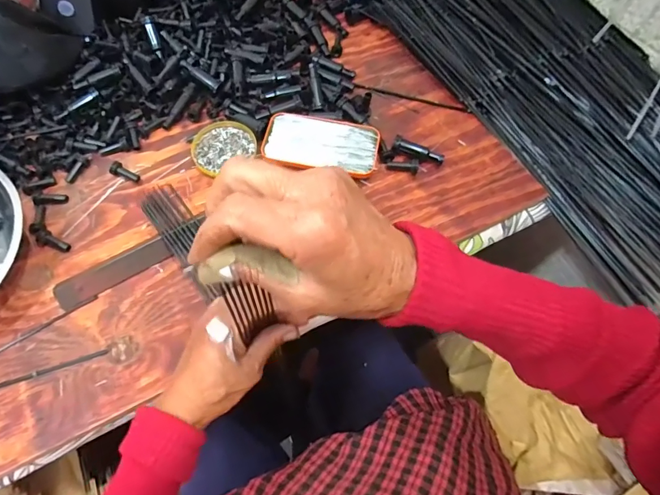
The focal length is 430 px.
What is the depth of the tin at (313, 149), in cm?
55.6
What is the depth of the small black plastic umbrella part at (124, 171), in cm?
54.6
